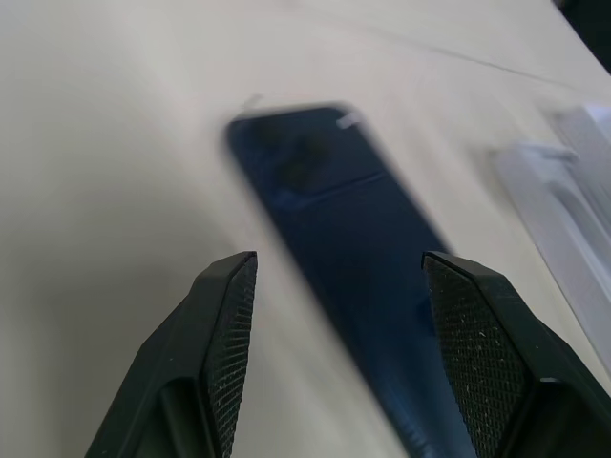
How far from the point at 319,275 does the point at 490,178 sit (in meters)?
0.171

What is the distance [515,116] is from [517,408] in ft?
1.071

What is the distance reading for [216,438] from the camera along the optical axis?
65 mm

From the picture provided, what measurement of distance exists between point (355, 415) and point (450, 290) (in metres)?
0.060

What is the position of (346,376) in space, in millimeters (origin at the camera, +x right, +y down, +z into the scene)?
(14, 49, 126)

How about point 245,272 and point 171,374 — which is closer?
point 171,374

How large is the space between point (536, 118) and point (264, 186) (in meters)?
0.316

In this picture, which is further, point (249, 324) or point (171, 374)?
point (249, 324)

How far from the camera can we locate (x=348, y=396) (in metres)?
0.124

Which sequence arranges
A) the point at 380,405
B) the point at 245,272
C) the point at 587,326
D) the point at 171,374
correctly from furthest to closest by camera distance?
1. the point at 587,326
2. the point at 380,405
3. the point at 245,272
4. the point at 171,374

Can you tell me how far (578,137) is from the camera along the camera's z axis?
0.338 metres

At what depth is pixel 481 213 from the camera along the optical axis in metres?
0.223

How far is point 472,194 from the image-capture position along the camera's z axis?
228 millimetres

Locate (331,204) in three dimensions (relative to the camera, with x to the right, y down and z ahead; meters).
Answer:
(0.011, -0.011, 0.154)

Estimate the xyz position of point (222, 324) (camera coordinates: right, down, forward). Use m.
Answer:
(-0.015, 0.017, 0.069)

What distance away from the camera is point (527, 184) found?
24.8cm

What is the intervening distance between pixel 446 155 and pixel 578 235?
0.115 metres

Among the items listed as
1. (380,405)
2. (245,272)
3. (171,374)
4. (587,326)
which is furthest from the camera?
(587,326)

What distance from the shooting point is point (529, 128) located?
324 mm

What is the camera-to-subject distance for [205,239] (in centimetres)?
12.8

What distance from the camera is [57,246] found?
106 millimetres

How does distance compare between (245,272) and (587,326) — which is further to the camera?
(587,326)
